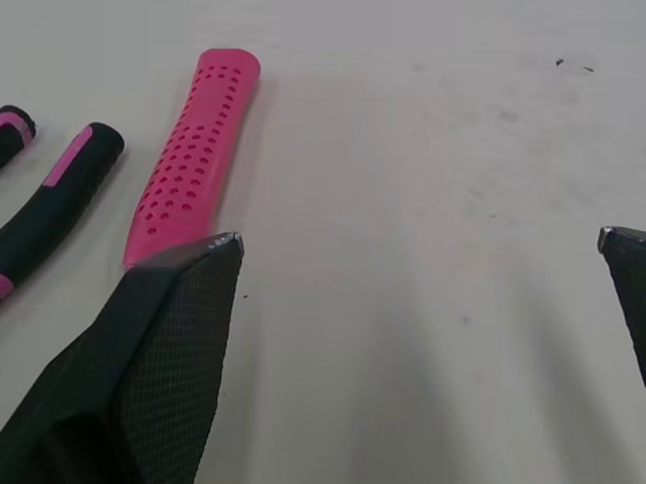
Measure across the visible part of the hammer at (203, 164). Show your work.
Actual span: about 2.1 cm
Opposite edges: (163, 152), (227, 172)
Span in pixels = sqrt((227 - 163)^2 + (172 - 152)^2) = 67 px
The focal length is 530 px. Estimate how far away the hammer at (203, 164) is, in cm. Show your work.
Distance from the camera = focal length * actual span / span in pixels = 530 * 2.1 / 67 = 16.6 cm
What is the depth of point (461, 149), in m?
0.184
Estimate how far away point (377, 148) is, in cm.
18.5
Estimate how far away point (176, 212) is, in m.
0.153
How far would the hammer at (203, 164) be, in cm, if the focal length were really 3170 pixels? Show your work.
Distance from the camera = focal length * actual span / span in pixels = 3170 * 2.1 / 67 = 99.4 cm
